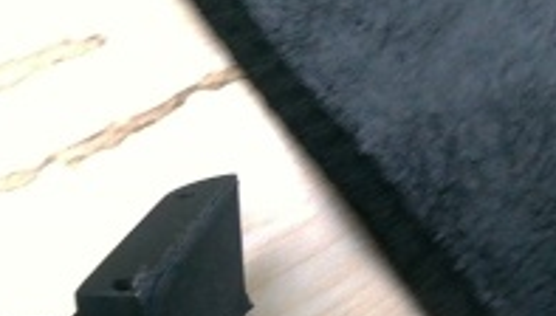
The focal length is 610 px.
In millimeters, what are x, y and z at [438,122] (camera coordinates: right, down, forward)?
(33, -7, 123)

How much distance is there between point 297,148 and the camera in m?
0.123

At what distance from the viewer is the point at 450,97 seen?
0.125 m

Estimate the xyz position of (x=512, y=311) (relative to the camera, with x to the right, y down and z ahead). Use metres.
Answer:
(0.041, 0.027, 0.102)

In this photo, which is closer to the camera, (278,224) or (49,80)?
(278,224)

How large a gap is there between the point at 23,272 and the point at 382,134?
0.070m

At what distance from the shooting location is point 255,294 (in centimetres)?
11.0

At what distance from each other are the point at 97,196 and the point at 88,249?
11mm

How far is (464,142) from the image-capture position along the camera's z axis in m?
0.120

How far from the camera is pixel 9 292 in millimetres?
115

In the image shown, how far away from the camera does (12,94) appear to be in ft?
0.447

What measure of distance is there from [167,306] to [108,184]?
5.9 cm

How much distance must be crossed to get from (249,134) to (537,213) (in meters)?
0.059

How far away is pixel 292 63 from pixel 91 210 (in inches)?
1.94

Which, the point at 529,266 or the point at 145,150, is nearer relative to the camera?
the point at 529,266

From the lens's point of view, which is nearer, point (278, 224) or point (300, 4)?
point (278, 224)

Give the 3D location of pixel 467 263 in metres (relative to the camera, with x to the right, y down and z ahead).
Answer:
(0.034, 0.019, 0.108)

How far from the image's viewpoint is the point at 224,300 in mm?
86

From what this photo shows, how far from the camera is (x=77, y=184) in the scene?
12.4cm

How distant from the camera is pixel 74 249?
11.8 cm

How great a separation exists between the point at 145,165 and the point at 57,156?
0.017 metres
